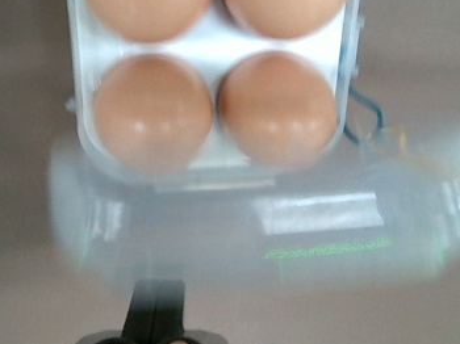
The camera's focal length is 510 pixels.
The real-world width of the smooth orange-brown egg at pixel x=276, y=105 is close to 4.4 cm.
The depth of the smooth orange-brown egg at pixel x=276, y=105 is 17.6 cm.
